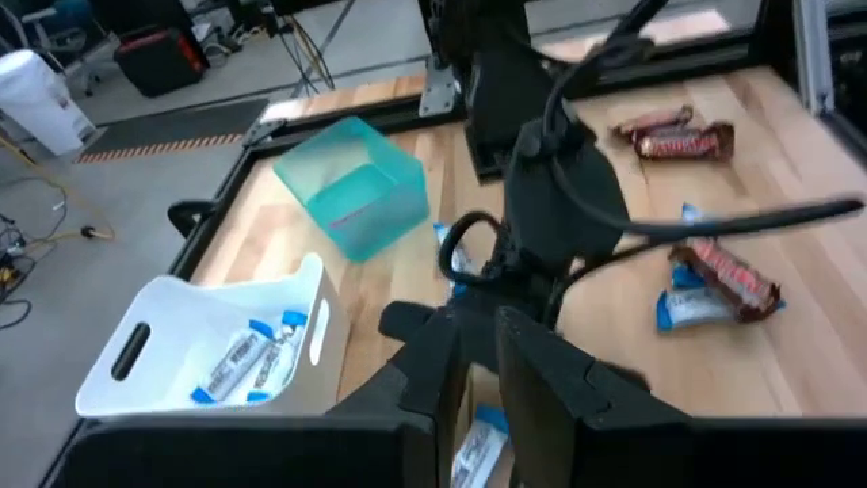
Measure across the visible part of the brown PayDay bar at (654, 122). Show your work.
Real size: about 8.8 cm
Opposite edges: (617, 135), (693, 110)
Apparent size = sqrt((693 - 617)^2 + (135 - 110)^2) = 80 px
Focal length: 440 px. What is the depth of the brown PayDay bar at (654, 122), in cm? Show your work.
Depth = focal length * real size / apparent size = 440 * 8.8 / 80 = 48.4 cm
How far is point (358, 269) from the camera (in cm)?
48.1
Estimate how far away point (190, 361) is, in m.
0.44
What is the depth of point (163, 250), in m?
2.11
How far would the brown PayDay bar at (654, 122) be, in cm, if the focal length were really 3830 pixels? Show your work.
Depth = focal length * real size / apparent size = 3830 * 8.8 / 80 = 421.3 cm
